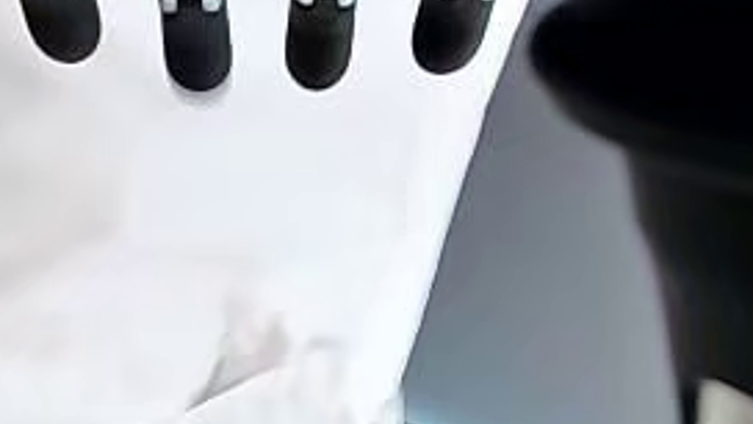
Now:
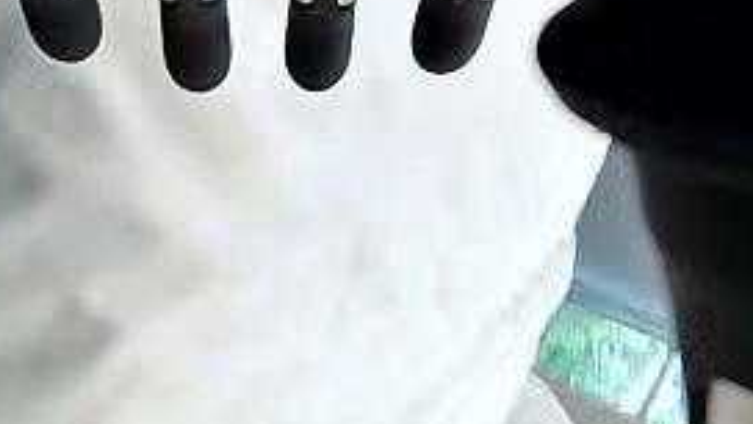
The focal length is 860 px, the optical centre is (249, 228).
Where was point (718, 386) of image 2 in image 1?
on the gripper
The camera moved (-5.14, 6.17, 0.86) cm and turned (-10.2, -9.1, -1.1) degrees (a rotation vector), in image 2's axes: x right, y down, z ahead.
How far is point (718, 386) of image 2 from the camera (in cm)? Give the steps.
Same point in image 1: it moves with the camera, so can't triangulate
Depth: about 6.4 cm
